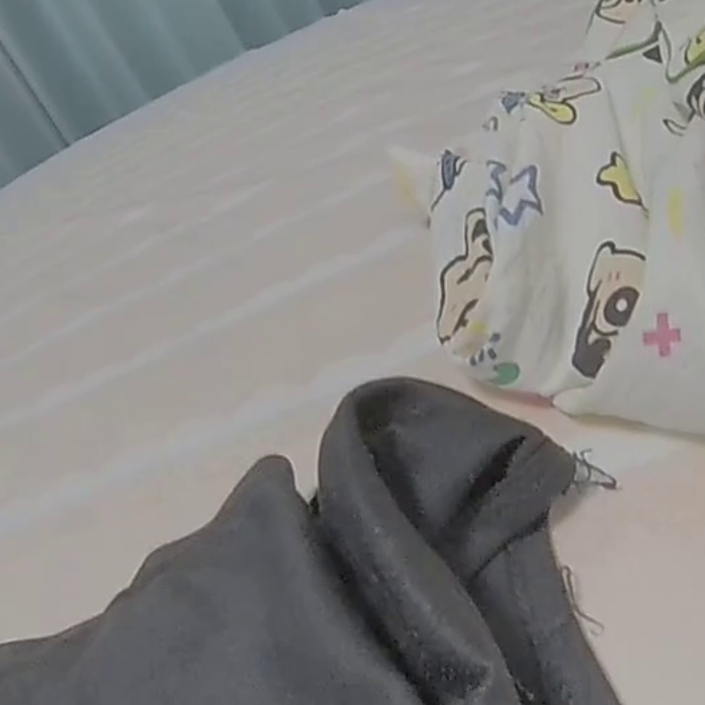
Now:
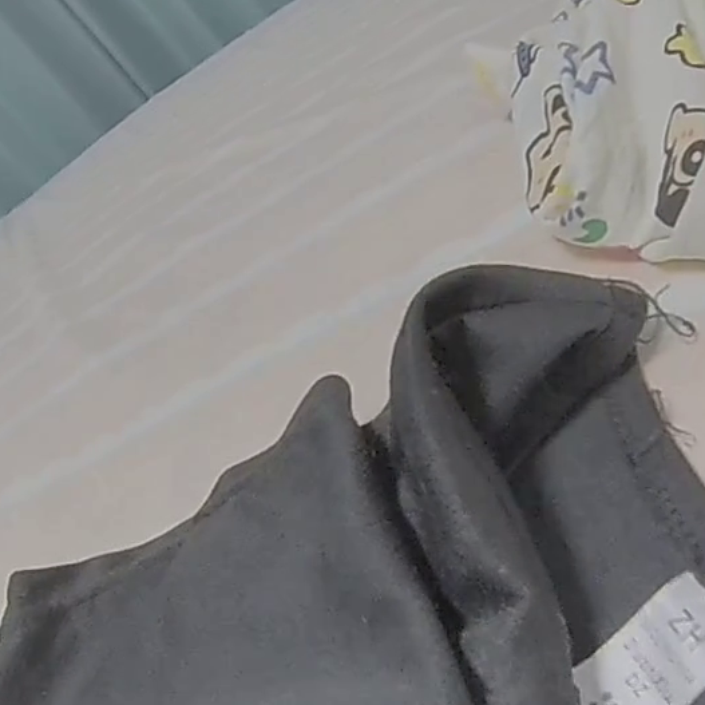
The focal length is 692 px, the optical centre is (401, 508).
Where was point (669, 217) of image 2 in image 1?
[588, 368]
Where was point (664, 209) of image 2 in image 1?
[582, 358]
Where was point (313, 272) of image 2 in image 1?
[209, 369]
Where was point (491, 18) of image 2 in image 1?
[420, 110]
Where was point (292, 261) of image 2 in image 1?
[189, 353]
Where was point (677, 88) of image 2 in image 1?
[606, 224]
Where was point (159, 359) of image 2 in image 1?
[41, 443]
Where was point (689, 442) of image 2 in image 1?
[593, 627]
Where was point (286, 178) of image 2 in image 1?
[194, 257]
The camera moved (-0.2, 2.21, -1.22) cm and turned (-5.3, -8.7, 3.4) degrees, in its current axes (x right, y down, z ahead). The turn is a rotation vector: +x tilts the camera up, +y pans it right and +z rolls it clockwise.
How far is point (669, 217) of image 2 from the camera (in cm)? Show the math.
Match in image 1: (588, 368)
Lens distortion: too large to triangulate
Depth by eye ≈ 16.1 cm
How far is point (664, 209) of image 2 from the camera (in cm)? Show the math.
Match in image 1: (582, 358)
Lens distortion: too large to triangulate
Depth by eye ≈ 16.3 cm
